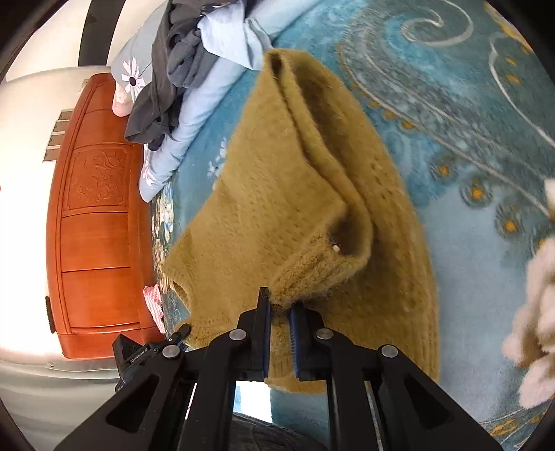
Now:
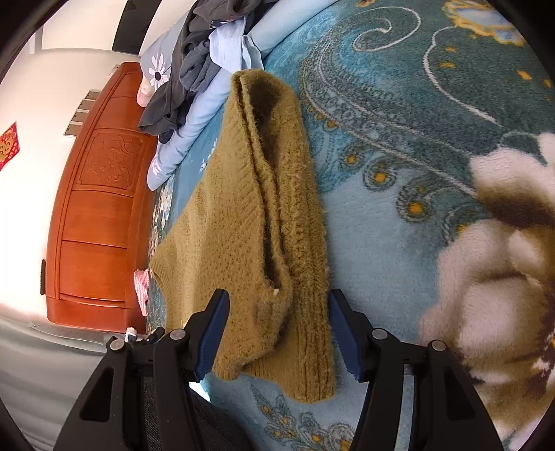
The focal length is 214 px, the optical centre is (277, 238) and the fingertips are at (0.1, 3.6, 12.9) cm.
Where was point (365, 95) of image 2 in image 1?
[442, 97]
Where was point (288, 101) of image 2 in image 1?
[339, 88]
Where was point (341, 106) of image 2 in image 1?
[415, 105]
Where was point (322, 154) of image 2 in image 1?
[406, 160]
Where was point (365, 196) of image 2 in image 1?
[466, 212]
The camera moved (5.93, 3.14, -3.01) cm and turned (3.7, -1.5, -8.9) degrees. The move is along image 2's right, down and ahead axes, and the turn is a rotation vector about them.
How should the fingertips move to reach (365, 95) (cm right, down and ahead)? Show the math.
In image 1: (442, 97)
Lens distortion: too large to triangulate
Estimated depth: about 11.4 cm
Right of the camera: about 6.2 cm
Down from the camera: about -9.9 cm
From the fingertips = (right, down, depth) - fingertips = (6.2, -9.9, 11.4) - (0.1, 3.6, 12.9) = (6.1, -13.5, -1.5) cm
Between the fingers? no
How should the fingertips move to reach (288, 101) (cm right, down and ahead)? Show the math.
In image 1: (339, 88)
Lens distortion: too large to triangulate
Estimated depth: about 16.0 cm
Right of the camera: about 1.0 cm
Down from the camera: about -12.1 cm
From the fingertips = (right, down, depth) - fingertips = (1.0, -12.1, 16.0) - (0.1, 3.6, 12.9) = (0.9, -15.7, 3.1) cm
Between the fingers? no
